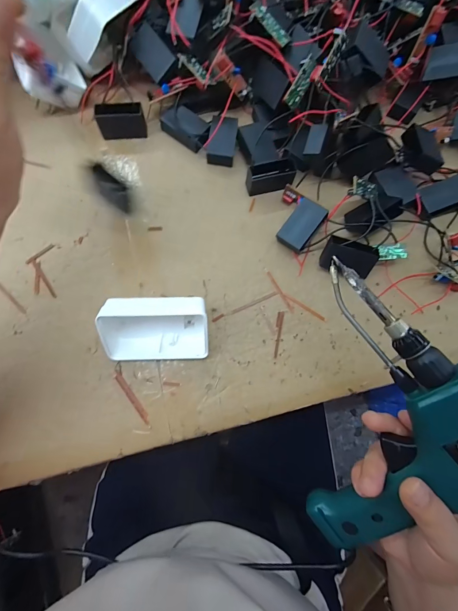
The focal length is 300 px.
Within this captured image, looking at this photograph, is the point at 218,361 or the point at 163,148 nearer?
the point at 218,361

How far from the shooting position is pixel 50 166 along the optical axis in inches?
12.73

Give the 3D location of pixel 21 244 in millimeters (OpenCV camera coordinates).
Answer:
(-210, -62, 306)

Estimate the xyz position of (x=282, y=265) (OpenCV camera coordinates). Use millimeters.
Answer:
(56, -42, 314)

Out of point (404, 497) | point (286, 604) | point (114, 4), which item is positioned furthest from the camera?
point (114, 4)

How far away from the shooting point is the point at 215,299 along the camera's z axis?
0.304 metres

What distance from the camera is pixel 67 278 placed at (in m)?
0.301

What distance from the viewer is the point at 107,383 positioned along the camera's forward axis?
0.926ft

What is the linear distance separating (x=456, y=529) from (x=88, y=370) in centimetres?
30.5

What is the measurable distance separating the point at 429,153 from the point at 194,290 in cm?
27.6

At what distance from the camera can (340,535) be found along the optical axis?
0.800 ft

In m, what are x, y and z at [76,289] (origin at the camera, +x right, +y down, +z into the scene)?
(-0.152, -0.016, 0.300)

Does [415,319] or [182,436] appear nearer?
[182,436]

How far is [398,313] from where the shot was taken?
1.014ft

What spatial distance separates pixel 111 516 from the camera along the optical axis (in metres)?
0.427

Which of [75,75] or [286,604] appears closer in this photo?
[286,604]

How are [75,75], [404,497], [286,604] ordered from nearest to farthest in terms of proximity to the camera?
[404,497], [286,604], [75,75]

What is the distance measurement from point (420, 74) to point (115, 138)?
1.097 ft

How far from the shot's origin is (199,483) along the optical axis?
46.0 centimetres

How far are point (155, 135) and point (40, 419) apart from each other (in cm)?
31.3

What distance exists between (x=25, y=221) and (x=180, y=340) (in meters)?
0.204

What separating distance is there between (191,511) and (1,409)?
307 millimetres

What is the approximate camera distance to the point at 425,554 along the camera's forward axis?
0.680ft
